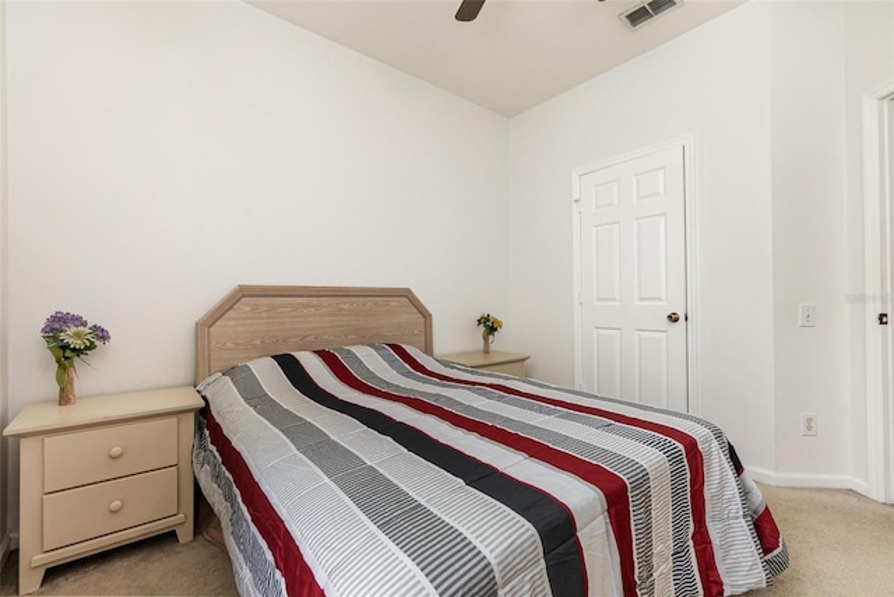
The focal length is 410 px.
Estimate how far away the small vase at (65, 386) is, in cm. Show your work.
Edge pixels: (66, 368), (66, 405)
Physical size ≈ 15.7 cm
Size in pixels = 405 - 368 = 37 px
Depth = focal length * physical size / size in pixels = 410 * 15.7 / 37 = 174.0 cm
